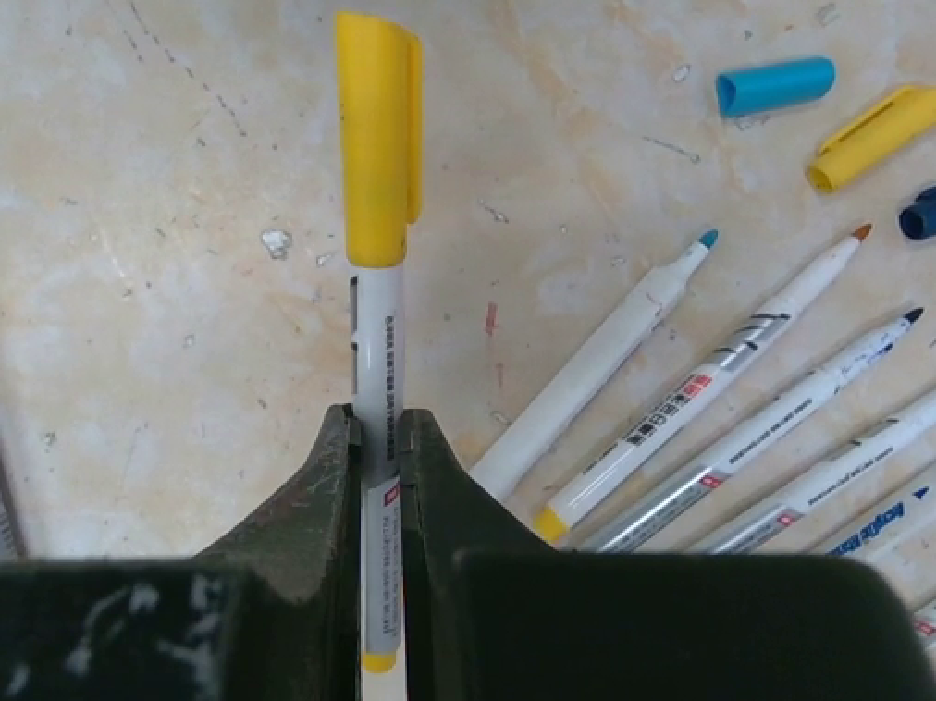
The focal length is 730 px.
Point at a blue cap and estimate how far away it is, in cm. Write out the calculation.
Pixel: (766, 87)
Edge pixels: (718, 96), (835, 76)
Span in the image = √((835 - 718)² + (96 - 76)²) = 119 px
Actual span ≈ 3.2 cm
Distance from the camera = focal length · actual span / span in the image = 730 · 3.2 / 119 = 19.6 cm
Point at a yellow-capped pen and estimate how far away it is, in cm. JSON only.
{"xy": [380, 54], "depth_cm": 11.3}
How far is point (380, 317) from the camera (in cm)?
13.0
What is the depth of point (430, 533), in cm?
8.5
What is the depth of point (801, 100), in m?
0.211
